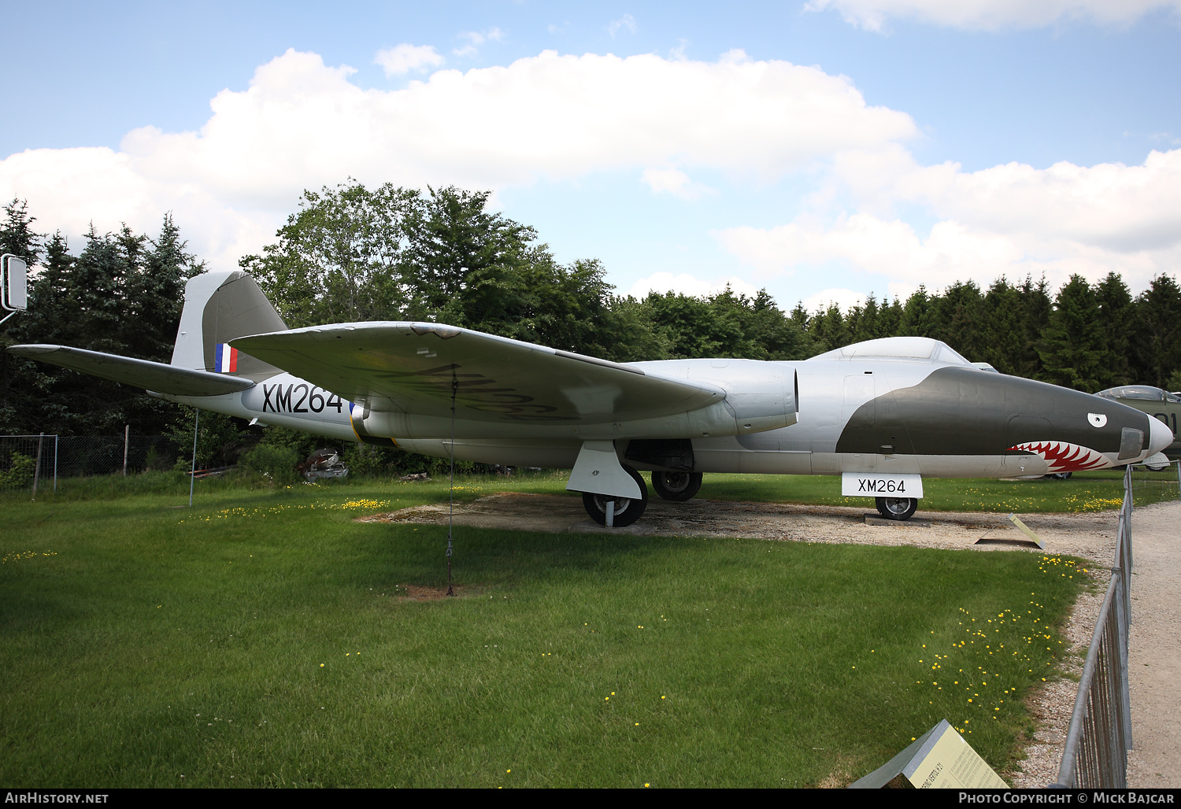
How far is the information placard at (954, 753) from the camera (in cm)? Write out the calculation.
Opposite edges: (902, 772), (995, 772)
Physical size ~ 34.4 cm
Apparent size = 995 - 902 = 93 px
Focal length ~ 640 px
Depth = focal length * physical size / apparent size = 640 * 34.4 / 93 = 236.7 cm
